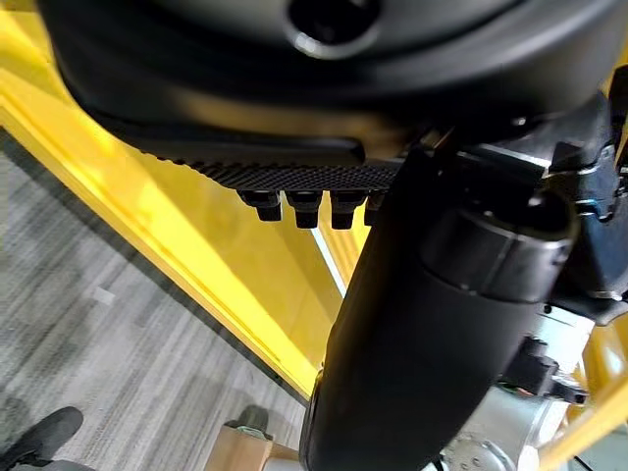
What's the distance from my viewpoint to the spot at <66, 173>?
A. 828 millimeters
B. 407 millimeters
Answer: B.
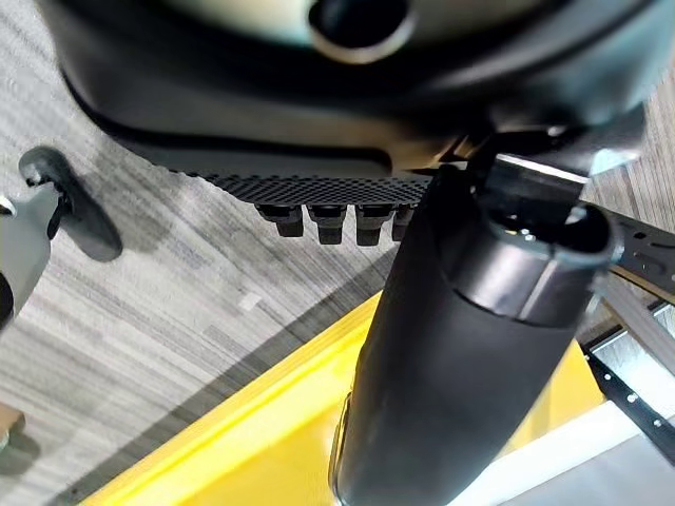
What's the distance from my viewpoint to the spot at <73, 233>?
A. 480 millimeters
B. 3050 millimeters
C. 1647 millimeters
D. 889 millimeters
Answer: A.
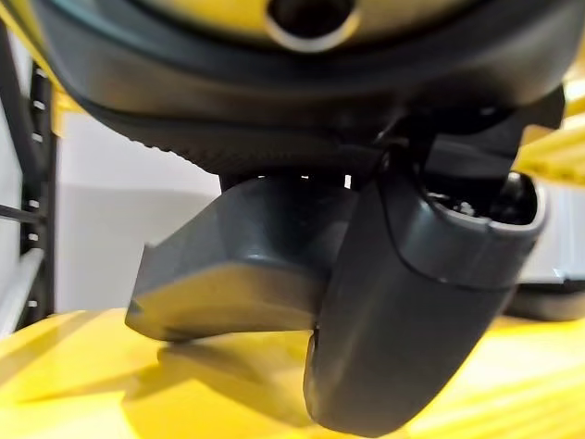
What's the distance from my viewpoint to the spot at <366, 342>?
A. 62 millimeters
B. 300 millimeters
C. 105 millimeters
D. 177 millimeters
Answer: A.
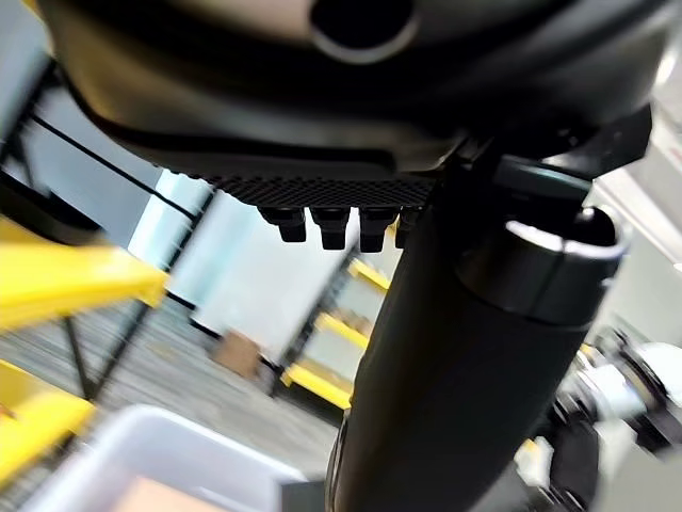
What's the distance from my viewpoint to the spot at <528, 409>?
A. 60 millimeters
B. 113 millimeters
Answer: A.
